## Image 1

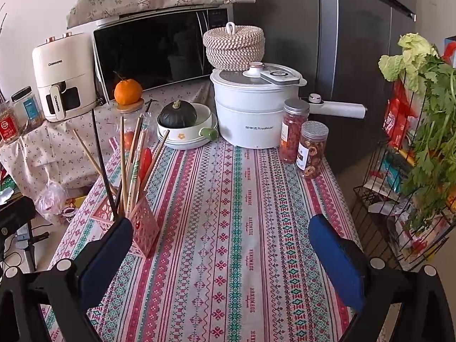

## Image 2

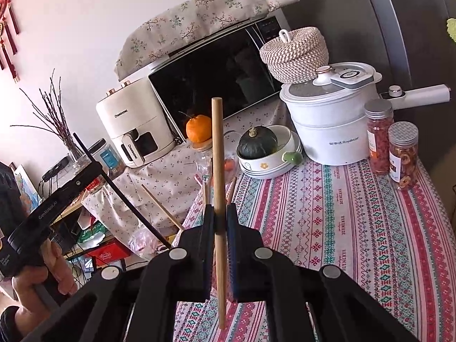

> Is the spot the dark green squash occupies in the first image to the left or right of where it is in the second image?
left
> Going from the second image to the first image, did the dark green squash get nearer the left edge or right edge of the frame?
left edge
